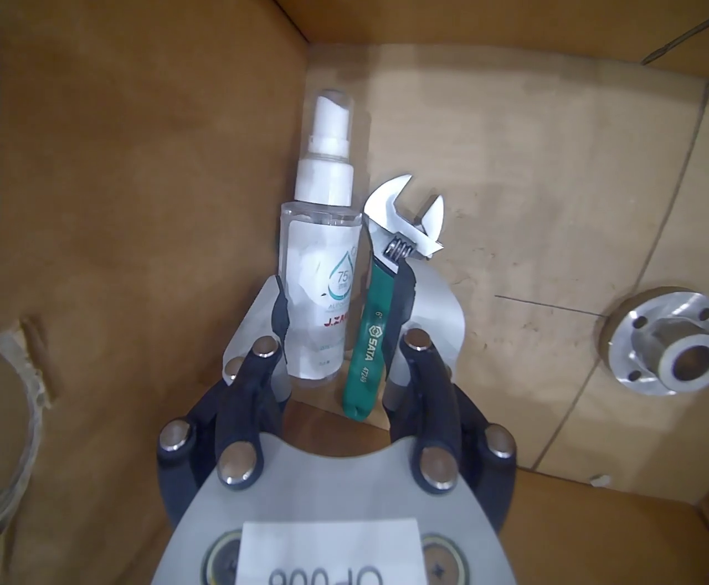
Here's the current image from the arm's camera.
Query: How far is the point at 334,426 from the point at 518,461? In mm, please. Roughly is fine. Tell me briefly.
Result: I get 118mm.
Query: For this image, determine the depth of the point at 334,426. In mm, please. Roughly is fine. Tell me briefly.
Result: Approximately 175mm.
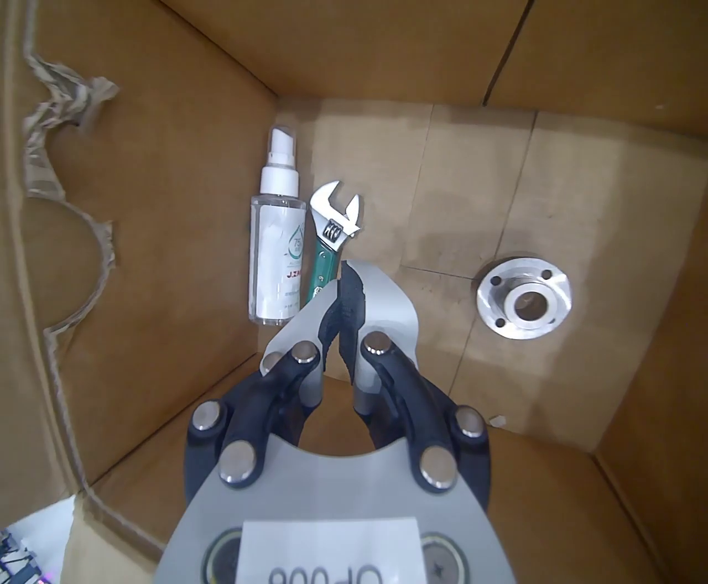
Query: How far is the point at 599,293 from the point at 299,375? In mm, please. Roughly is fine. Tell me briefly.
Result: I get 195mm.
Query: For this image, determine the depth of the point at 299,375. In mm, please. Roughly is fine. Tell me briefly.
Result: Approximately 82mm.
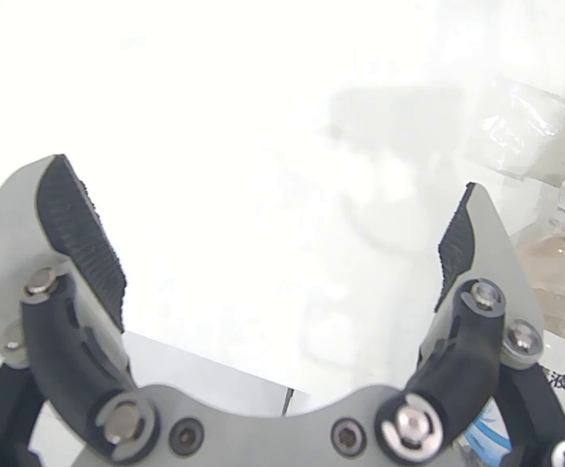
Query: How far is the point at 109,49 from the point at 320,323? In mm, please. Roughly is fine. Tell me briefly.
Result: I get 228mm.
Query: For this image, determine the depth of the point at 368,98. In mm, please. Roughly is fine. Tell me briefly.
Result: Approximately 209mm.
